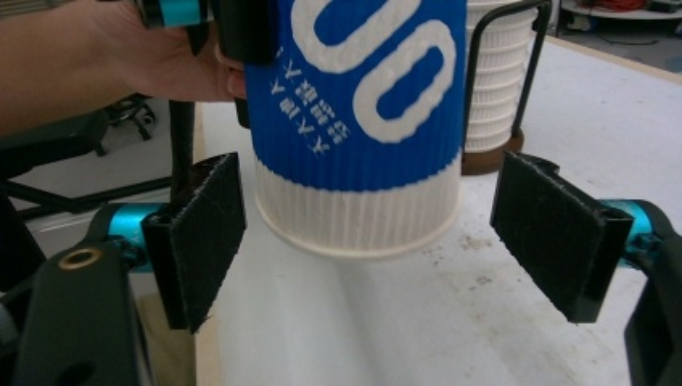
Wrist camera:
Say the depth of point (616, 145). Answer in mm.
Approx. 308 mm

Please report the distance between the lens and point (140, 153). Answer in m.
Approx. 1.641 m

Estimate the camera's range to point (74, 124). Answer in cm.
Approx. 32.2 cm

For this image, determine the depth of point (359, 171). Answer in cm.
Approx. 8.5 cm

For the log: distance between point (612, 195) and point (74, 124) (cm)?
Approx. 46.0 cm

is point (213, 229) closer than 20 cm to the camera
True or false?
True

